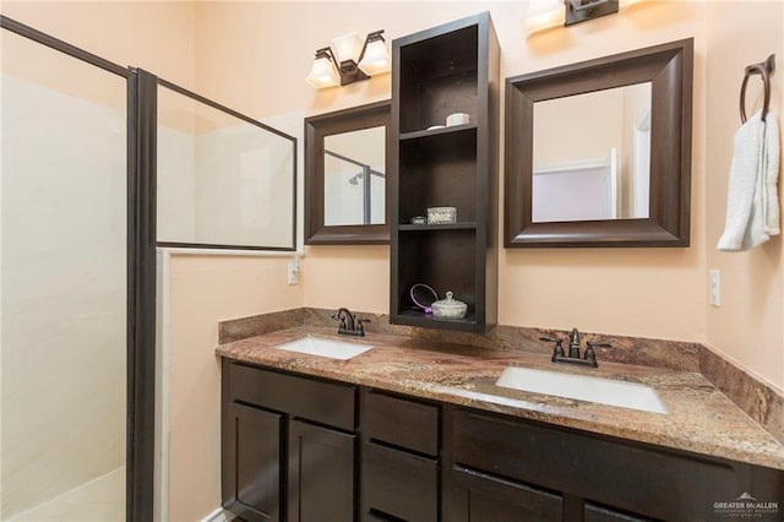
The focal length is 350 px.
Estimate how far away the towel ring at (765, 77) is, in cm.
84.8
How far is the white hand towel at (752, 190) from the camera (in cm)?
83.9
